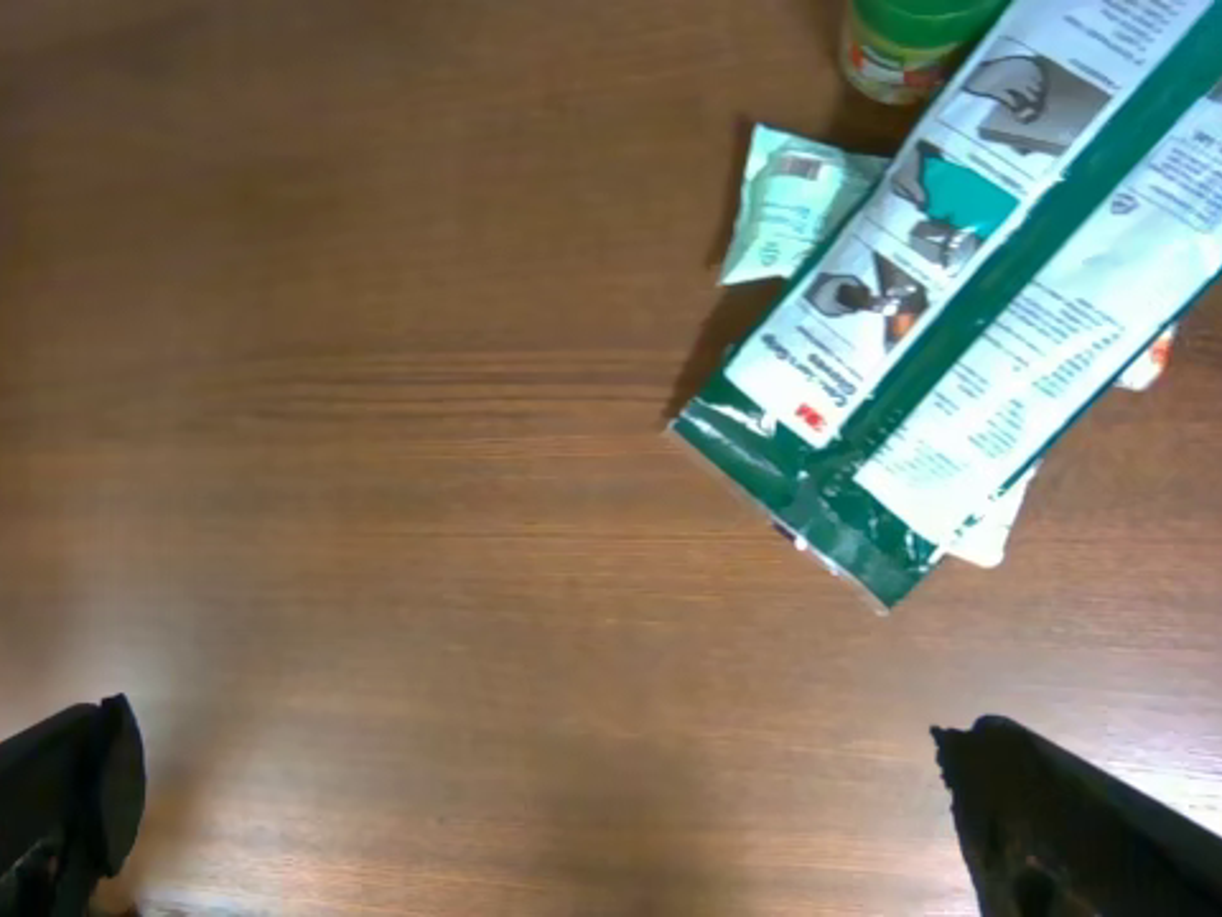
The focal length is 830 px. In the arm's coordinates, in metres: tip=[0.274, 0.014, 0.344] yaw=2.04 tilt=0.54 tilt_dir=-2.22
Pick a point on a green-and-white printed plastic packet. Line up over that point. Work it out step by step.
Green-and-white printed plastic packet: at (996, 284)
Where the gripper would land: (702, 555)
Error right in the image ≈ 0.130 m
Error up in the image ≈ 0.124 m
Image right, in the arm's axes = (cos(yaw), sin(yaw)) = (cos(2.04), sin(2.04)) = (-0.452, 0.892)
Image up, in the arm's axes = (-sin(yaw), cos(yaw)) = (-0.892, -0.452)
Move = error right * image right + error up * image up = 0.130 * (-0.452, 0.892) + 0.124 * (-0.892, -0.452) = (-0.169, 0.060) m
New position = tip + move = (0.274, 0.014) + (-0.169, 0.060) = (0.105, 0.074) m
Distance to move = sqrt((-0.169)^2 + 0.060^2) = 0.179 m
Lined up already (within 0.02 m)? 0.179 >= 0.02, so no
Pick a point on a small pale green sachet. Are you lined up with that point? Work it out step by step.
Small pale green sachet: at (793, 205)
Where the gripper would land: (702, 555)
Error right in the image ≈ 0.046 m
Error up in the image ≈ 0.174 m
Image right, in the arm's axes = (cos(yaw), sin(yaw)) = (cos(2.04), sin(2.04)) = (-0.452, 0.892)
Image up, in the arm's axes = (-sin(yaw), cos(yaw)) = (-0.892, -0.452)
Move = error right * image right + error up * image up = 0.046 * (-0.452, 0.892) + 0.174 * (-0.892, -0.452) = (-0.176, -0.038) m
New position = tip + move = (0.274, 0.014) + (-0.176, -0.038) = (0.098, -0.024) m
Distance to move = sqrt((-0.176)^2 + (-0.038)^2) = 0.180 m
Lined up (within 0.02 m)? 0.180 >= 0.02, so no
